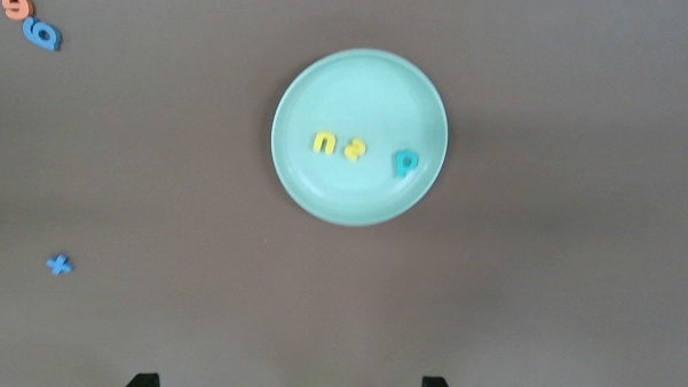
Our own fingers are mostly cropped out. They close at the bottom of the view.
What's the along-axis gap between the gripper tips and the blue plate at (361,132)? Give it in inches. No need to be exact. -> 14 inches.
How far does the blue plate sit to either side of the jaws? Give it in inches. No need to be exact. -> My estimate is 2 inches to the right.
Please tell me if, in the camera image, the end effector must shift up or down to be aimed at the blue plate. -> Nudge it up.
